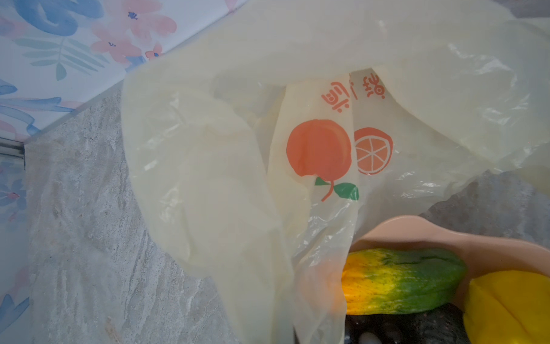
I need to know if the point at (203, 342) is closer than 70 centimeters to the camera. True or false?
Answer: true
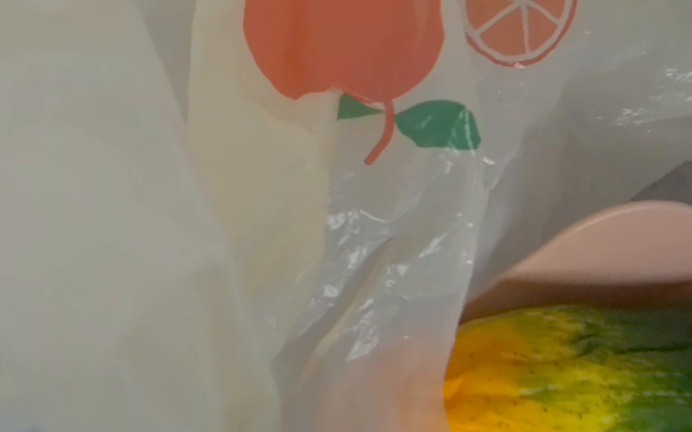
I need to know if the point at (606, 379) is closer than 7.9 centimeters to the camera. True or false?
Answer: false
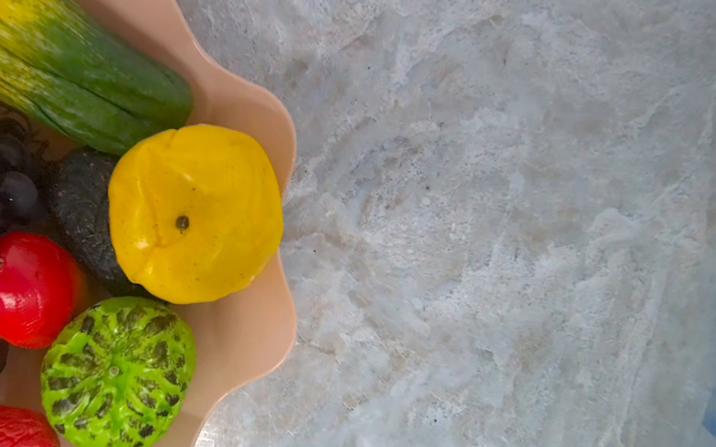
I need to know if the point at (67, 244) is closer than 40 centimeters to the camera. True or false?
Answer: true
